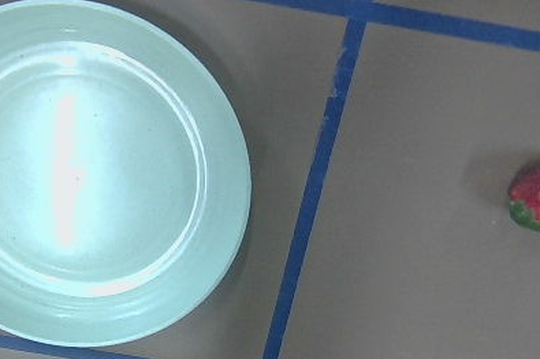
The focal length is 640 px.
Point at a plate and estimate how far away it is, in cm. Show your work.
Position in the image: (69, 174)
Endpoints: (27, 339), (110, 6)
Size in pixels = sqrt((110 - 27)**2 + (339 - 6)**2) = 343 px
True size ~ 19.9 cm
Distance from the camera = focal length * true size / size in pixels = 640 * 19.9 / 343 = 37.1 cm
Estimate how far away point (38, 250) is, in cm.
38.5
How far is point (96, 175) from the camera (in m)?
0.366
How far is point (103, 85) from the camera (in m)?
0.345
